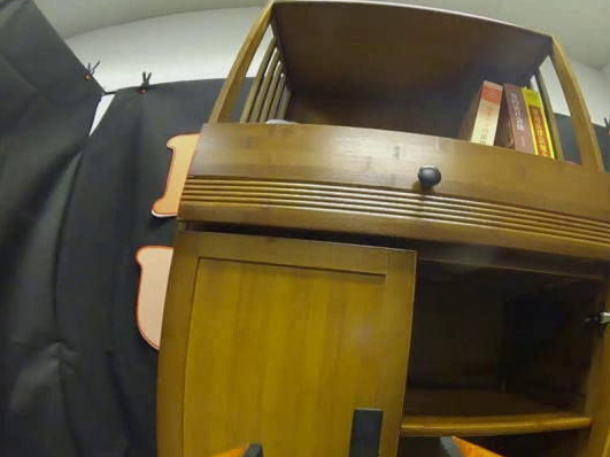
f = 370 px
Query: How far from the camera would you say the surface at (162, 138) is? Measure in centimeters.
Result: 109.0 cm from the camera.
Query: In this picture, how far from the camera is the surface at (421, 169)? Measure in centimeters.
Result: About 39.9 cm.
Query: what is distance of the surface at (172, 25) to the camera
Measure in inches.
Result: The depth is 80.0 in.
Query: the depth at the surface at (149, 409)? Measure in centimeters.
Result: 85.2 cm from the camera.
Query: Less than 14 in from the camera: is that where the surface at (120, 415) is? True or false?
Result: False.
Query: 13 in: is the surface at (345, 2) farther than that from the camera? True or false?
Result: True.
